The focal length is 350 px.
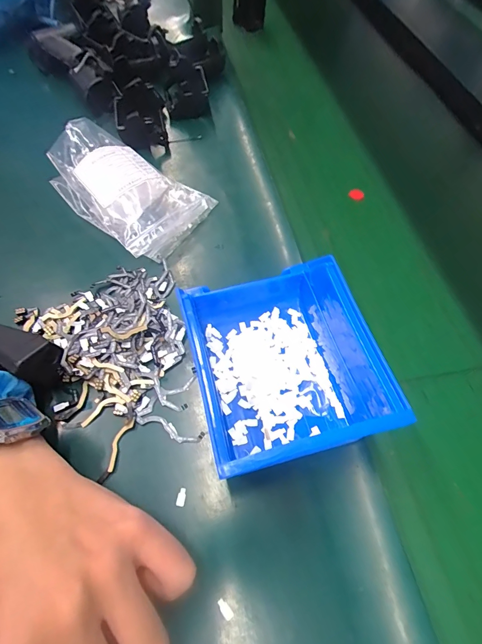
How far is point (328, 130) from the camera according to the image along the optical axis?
47.2 centimetres

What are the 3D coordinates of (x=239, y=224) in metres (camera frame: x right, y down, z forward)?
(-0.001, -0.100, 0.357)

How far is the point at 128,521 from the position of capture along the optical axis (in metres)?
0.176

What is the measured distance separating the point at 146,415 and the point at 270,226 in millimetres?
212

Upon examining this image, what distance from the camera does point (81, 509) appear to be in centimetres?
17.5

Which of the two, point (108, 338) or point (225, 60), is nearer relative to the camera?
point (108, 338)

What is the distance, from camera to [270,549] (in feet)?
0.714

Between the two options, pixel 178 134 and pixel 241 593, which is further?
pixel 178 134

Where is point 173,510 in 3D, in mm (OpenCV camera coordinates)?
(-44, 122, 226)

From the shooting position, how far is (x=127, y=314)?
0.950ft

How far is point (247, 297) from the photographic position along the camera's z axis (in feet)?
0.912

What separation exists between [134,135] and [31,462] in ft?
1.168

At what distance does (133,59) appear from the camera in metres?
0.481

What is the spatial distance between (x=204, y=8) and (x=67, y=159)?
1.346 ft

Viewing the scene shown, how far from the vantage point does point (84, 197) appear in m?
0.340

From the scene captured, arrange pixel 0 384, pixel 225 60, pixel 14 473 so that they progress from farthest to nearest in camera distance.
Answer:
pixel 225 60 > pixel 0 384 > pixel 14 473

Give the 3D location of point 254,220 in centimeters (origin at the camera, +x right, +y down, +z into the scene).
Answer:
(1.4, -10.4, 35.6)

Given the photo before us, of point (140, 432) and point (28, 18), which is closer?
point (140, 432)

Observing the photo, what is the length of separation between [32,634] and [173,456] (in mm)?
116

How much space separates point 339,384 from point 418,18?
1148mm

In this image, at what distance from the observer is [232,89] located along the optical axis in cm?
48.8

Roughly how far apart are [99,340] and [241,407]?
12.3cm

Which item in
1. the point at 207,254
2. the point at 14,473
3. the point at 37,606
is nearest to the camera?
the point at 37,606
